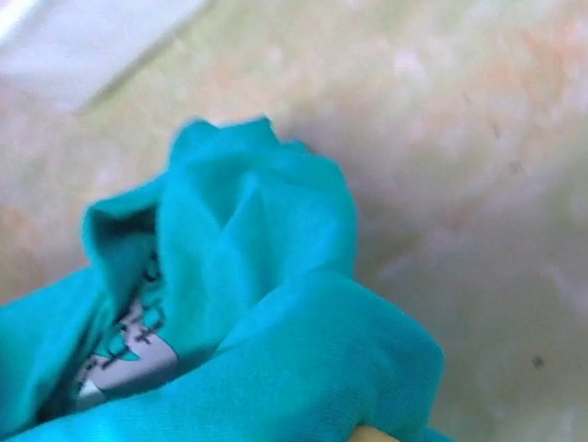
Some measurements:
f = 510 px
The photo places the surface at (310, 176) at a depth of 16.0 centimeters.
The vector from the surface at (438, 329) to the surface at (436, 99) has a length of 10.1 centimeters.
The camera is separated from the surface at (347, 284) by 10.7 centimeters.
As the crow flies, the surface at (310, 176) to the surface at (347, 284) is 6.0 centimeters.
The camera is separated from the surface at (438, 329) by 18.2 centimeters.
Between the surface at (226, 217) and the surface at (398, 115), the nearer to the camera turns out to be the surface at (226, 217).
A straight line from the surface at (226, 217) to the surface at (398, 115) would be 10.9 centimeters long.
